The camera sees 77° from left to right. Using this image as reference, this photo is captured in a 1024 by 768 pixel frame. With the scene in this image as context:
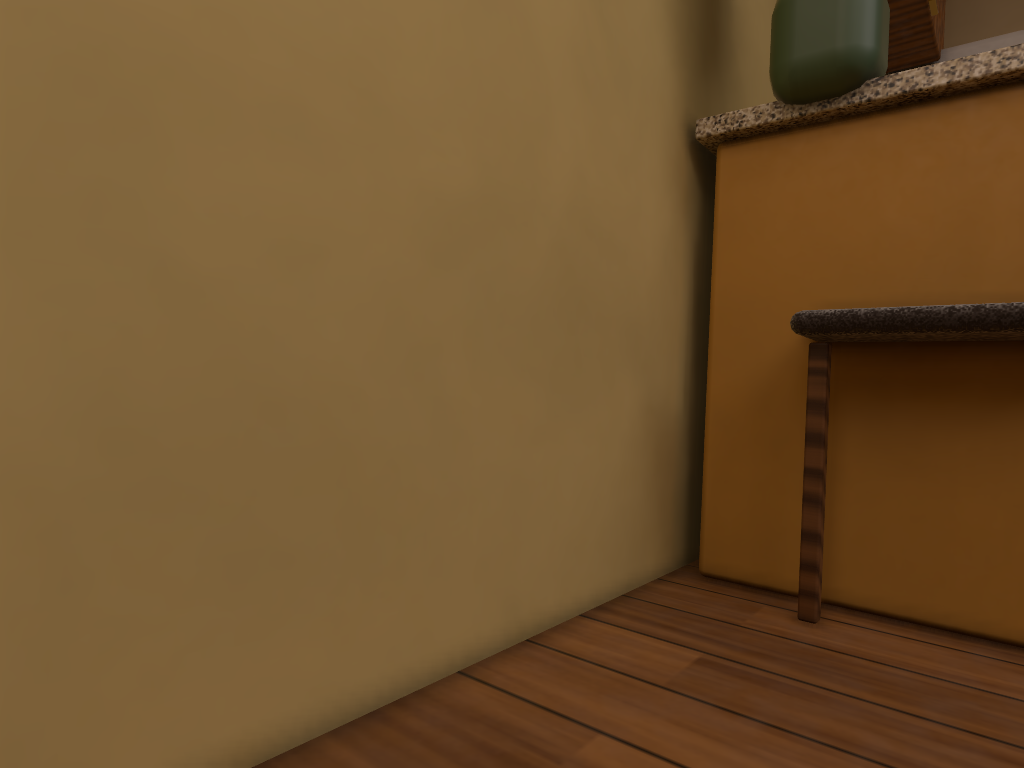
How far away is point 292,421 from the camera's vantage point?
59.7cm

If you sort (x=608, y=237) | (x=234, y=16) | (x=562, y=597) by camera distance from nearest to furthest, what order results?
(x=234, y=16) → (x=562, y=597) → (x=608, y=237)

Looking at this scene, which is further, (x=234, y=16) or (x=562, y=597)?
(x=562, y=597)

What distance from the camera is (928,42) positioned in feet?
7.430

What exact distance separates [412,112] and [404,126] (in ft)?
0.072

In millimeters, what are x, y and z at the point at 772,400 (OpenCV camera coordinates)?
(480, 30, 1175)

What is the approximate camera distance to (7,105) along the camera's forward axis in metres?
0.423

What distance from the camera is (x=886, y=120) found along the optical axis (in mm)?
1077

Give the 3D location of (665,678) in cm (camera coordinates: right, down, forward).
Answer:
(19.2, 36.8, 79.6)

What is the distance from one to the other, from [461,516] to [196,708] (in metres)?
0.340

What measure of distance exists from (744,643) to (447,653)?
443 millimetres

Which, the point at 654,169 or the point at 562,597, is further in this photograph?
the point at 654,169

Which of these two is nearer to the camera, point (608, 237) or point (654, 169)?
point (608, 237)

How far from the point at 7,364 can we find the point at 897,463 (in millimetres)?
1164

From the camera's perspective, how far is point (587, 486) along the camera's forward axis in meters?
1.017

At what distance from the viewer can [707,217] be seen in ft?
4.500

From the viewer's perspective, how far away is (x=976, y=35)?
2.647 metres

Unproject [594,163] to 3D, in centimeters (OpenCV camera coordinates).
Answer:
(13.0, -34.7, 100.4)

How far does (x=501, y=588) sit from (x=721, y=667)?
306 millimetres

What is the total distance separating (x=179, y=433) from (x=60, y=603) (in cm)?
14.2

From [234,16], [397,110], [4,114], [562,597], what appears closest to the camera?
[4,114]

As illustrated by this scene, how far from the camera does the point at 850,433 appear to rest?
1.094 m

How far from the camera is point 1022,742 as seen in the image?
26.81 inches
